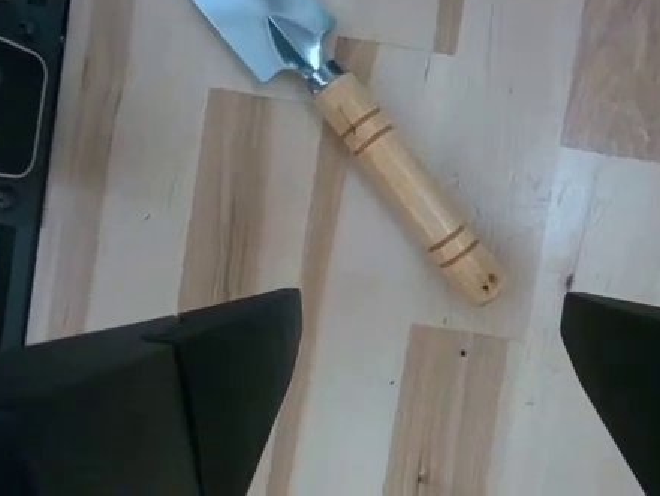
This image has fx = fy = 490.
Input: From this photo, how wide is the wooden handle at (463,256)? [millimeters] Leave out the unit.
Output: 16
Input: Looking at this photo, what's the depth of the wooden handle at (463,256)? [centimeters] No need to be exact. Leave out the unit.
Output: 17
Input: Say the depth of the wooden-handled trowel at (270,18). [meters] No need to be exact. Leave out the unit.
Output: 0.17
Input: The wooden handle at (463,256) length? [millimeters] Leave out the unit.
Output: 92
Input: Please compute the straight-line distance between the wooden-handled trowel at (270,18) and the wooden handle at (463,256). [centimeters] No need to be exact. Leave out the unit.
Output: 11
